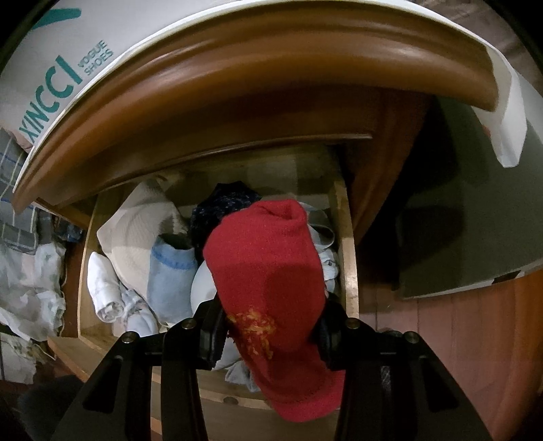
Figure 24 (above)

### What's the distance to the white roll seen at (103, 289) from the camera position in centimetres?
21.2

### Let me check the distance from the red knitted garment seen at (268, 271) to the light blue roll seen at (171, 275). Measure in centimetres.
14.6

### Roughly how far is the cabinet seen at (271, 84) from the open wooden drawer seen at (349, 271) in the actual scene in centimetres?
14.2

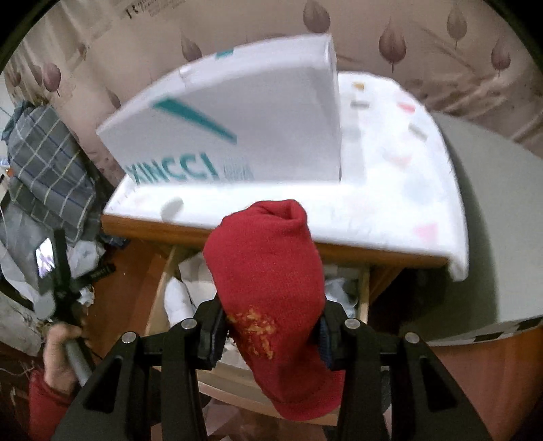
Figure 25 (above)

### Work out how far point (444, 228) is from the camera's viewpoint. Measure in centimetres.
13.3

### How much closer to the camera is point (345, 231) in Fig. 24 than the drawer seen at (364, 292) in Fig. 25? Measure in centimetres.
10.8

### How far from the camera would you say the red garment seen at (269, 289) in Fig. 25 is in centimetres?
8.6

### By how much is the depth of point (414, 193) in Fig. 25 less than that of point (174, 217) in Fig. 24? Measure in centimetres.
8.4

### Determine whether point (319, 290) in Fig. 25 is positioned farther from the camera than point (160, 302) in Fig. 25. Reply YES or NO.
NO

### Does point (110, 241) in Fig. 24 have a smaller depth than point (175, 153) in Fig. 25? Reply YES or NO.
NO

